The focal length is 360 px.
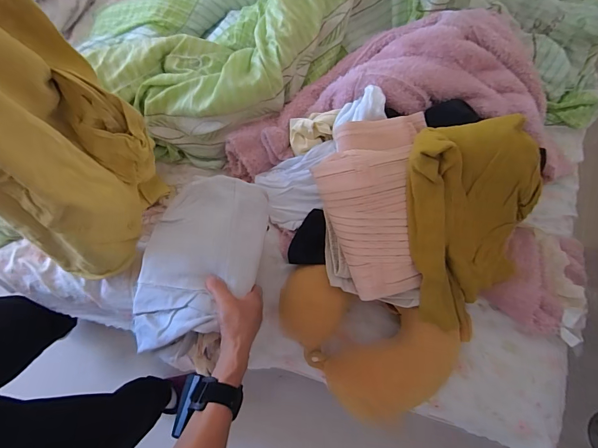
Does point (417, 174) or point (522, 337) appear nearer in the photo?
point (417, 174)

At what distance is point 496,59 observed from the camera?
70.0 cm

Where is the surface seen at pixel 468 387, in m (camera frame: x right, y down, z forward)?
(0.290, 0.279, 0.615)

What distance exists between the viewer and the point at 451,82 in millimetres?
664

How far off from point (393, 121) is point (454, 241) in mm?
217

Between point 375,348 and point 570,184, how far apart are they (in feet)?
1.92

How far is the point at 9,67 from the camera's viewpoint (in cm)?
41.7

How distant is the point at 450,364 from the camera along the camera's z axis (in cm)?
54.8

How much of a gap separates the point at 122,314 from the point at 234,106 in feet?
1.47

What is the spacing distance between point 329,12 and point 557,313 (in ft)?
2.34

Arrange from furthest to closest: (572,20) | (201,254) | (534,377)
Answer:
(572,20), (534,377), (201,254)

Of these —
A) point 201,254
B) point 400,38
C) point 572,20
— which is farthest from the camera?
point 572,20

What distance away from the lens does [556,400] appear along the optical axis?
59.7cm

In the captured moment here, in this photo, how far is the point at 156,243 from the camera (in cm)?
54.9

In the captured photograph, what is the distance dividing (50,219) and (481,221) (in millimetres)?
630

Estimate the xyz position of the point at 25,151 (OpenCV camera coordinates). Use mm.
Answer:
(-311, -82, 409)

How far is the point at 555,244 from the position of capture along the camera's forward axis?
2.283 feet

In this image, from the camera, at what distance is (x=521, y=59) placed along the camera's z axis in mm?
712

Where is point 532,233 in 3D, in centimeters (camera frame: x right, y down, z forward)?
(44.2, 1.8, 68.1)

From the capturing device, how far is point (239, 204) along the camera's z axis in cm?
55.1

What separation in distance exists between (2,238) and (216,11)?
2.128 ft

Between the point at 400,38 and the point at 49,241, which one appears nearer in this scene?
the point at 49,241

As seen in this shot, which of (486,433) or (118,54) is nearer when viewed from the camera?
(486,433)
